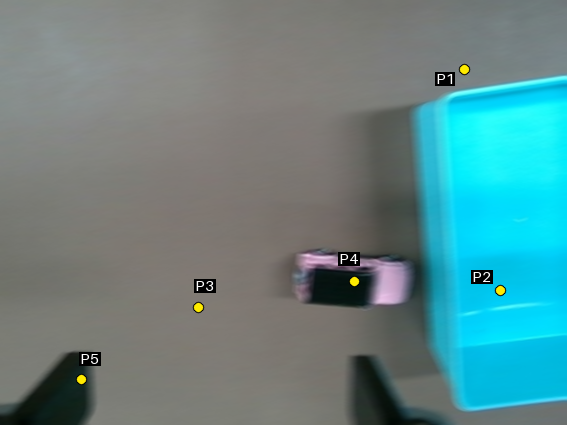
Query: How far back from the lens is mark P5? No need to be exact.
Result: 142 millimetres.
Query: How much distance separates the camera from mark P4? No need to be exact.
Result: 496 millimetres.
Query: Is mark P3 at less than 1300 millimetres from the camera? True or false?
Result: True.
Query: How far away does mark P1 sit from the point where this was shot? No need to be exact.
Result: 492 millimetres.
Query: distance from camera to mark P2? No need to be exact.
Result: 552 millimetres.
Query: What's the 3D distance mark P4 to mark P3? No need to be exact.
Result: 191 millimetres.
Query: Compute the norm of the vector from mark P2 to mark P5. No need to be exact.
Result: 525 millimetres.
